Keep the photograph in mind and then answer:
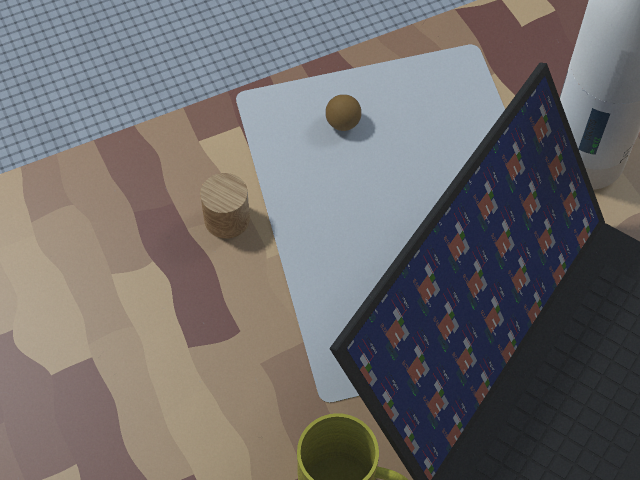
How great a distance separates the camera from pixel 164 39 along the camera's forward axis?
2277 mm

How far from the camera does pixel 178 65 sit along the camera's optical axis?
2246 mm

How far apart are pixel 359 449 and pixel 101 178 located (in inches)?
16.71

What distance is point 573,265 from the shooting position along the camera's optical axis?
4.005 ft

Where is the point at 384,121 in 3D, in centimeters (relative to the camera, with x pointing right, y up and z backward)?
(7.2, 13.1, -132.7)

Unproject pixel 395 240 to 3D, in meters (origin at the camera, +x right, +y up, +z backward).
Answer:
(0.079, -0.001, -1.251)

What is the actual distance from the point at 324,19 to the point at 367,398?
4.622 ft

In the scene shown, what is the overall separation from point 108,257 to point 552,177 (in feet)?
1.506

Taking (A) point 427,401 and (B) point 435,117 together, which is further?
(B) point 435,117

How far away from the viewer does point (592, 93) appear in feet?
3.781

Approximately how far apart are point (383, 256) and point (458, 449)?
0.223m

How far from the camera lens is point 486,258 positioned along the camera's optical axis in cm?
110.2

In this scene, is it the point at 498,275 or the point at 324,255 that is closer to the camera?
the point at 498,275

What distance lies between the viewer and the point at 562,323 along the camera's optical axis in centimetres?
119.2

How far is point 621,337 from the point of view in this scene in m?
1.184

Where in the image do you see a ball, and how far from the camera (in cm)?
(343, 112), 128.8 cm

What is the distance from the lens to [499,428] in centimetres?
113.7

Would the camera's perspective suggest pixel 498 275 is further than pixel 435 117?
No
